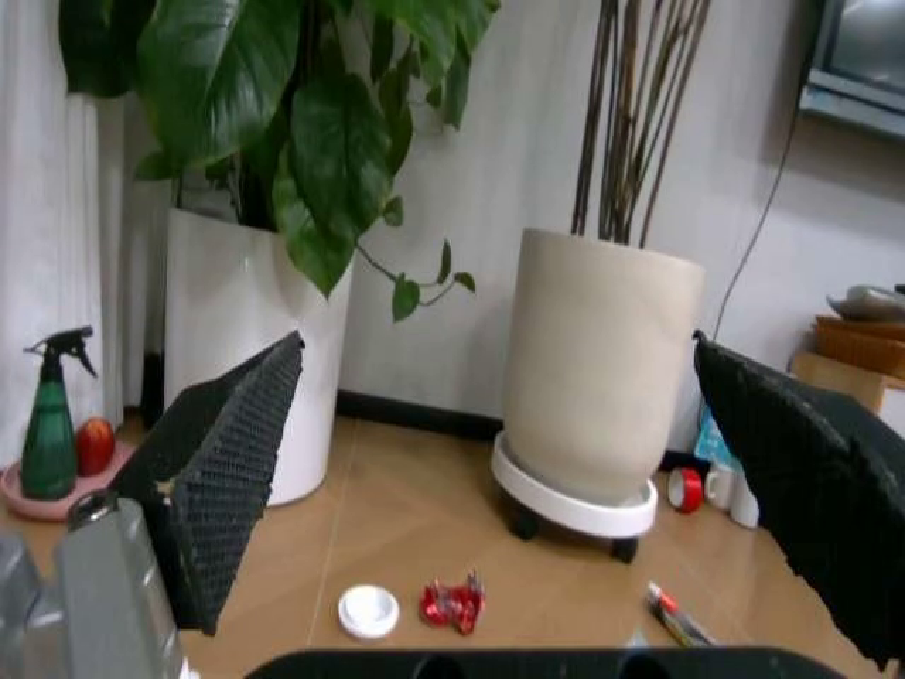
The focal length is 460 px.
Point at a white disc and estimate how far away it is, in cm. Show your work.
Location: (366, 611)
Edge pixels: (337, 612), (399, 612)
Apparent size = 399 - 337 = 62 px
Real size ≈ 9.4 cm
Depth = focal length · real size / apparent size = 460 · 9.4 / 62 = 69.7 cm
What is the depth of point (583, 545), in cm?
102.1
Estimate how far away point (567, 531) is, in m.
1.056
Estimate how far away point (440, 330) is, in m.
1.385
